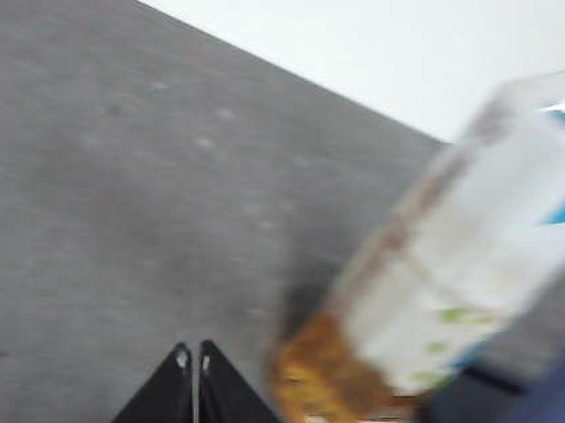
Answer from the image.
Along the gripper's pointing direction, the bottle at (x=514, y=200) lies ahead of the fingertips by 4 inches.
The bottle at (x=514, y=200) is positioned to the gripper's right.
